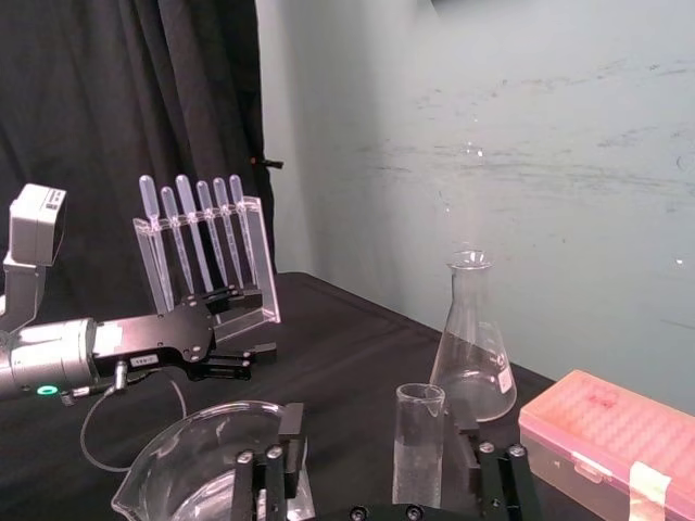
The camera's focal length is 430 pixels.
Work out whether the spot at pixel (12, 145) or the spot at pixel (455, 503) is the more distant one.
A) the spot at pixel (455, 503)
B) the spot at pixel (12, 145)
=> B) the spot at pixel (12, 145)
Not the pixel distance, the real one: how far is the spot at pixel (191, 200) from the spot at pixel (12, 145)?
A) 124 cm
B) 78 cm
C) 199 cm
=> B) 78 cm
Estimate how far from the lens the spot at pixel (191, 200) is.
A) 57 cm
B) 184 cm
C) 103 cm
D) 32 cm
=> A) 57 cm
